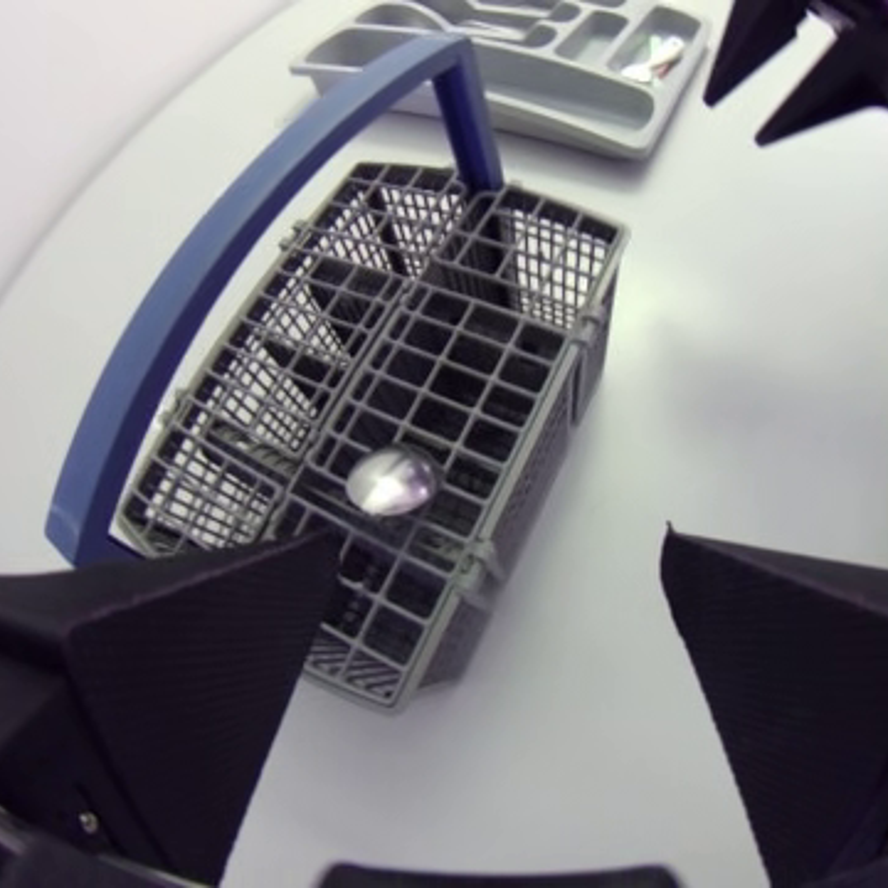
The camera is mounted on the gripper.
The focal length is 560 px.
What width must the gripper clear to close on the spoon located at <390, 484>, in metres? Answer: 0.023 m
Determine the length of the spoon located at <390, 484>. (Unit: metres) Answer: 0.033 m
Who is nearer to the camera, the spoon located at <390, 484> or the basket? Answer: the spoon
